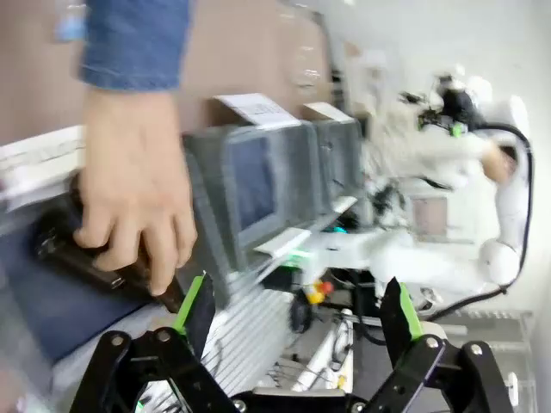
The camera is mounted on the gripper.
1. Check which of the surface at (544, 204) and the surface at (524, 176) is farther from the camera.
The surface at (544, 204) is farther.
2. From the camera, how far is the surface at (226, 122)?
The surface at (226, 122) sits about 55.0 cm away.
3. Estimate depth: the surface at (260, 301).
89.9 cm from the camera.
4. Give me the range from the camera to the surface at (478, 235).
That's 317.4 cm.
